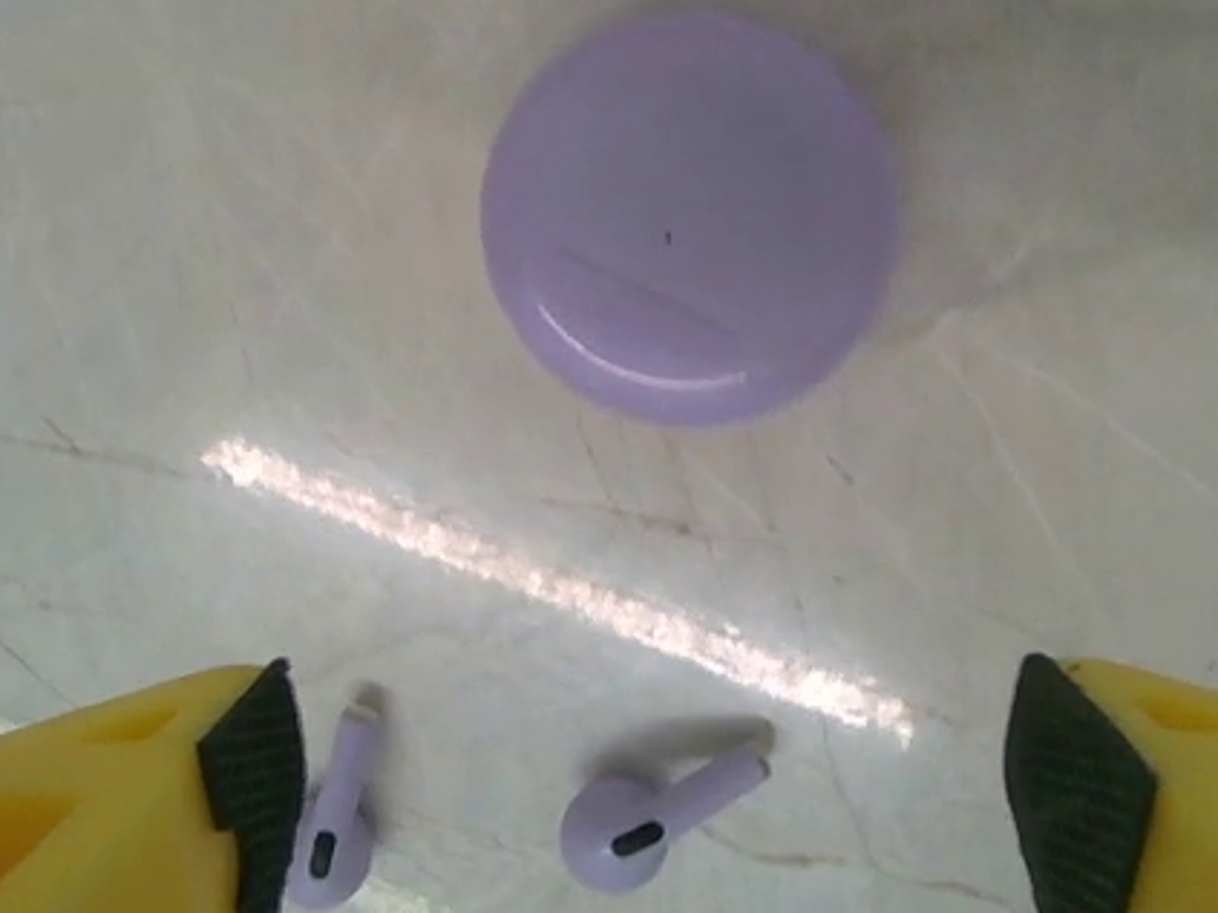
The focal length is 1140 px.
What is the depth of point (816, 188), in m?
0.14
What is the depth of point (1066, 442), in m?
0.14
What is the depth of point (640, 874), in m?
0.16
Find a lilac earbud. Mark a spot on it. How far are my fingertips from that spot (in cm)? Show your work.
Where the fingertips would meet: at (652, 721), depth ≈ 9.3 cm
Lilac earbud: at (332, 865), depth ≈ 16.7 cm
Forward = object depth - fingertip depth = 16.7 - 9.3 = 7.4 cm
Right of the fingertips ≈ -4.6 cm
Down from the fingertips ≈ 5.0 cm
Straight-line distance = √(forward² + right² + down²) = √(7.4² + (-4.6)² + 5.0²) = 10.0 cm
